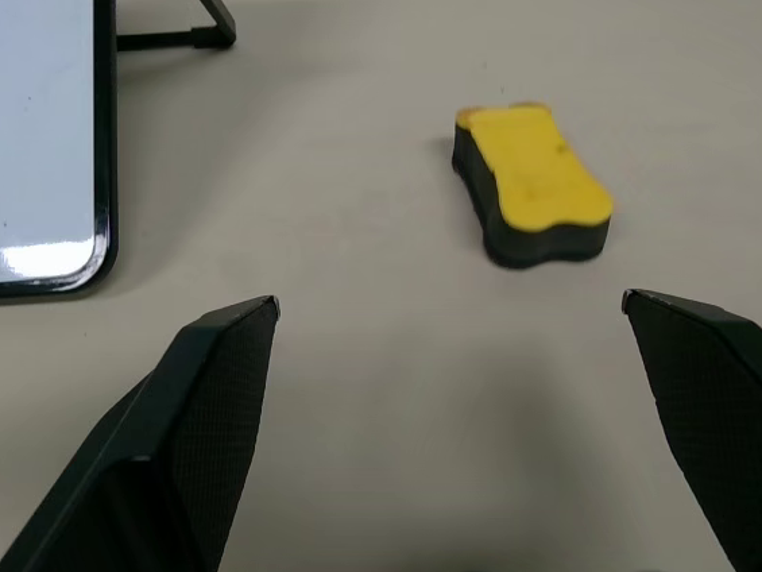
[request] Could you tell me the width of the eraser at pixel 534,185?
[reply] About 3.9 centimeters.
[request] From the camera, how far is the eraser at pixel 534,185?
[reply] About 17.0 centimeters.
